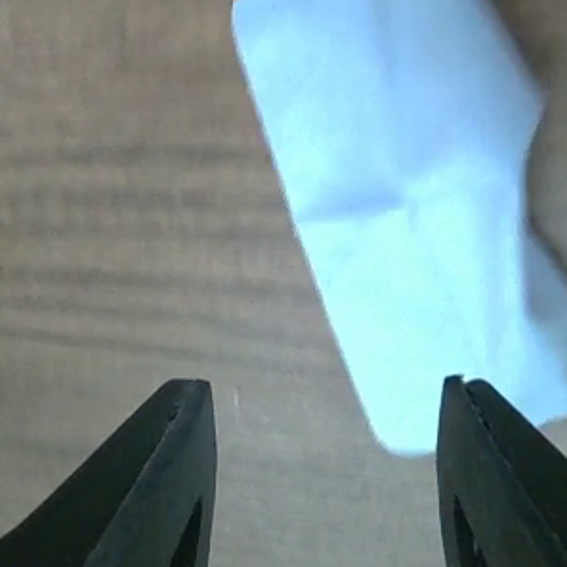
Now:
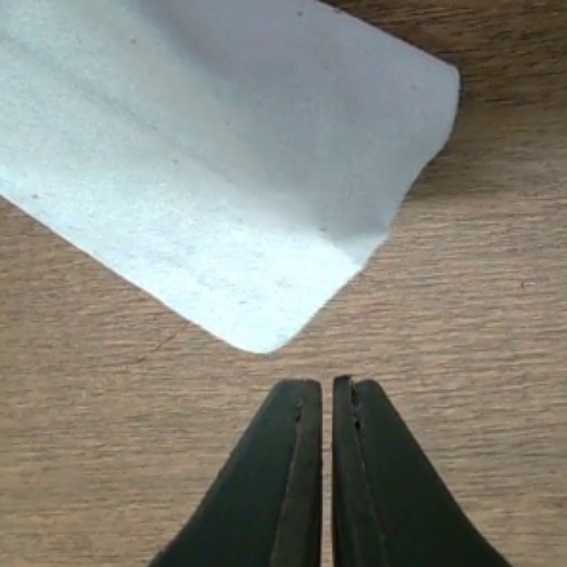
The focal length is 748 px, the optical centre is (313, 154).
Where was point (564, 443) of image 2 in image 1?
out of view
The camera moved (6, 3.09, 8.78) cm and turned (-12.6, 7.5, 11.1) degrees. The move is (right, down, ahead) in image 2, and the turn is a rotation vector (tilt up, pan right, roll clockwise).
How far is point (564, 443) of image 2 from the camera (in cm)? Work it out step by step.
Match in image 1: out of view, so can't triangulate
Depth ≈ 13.9 cm
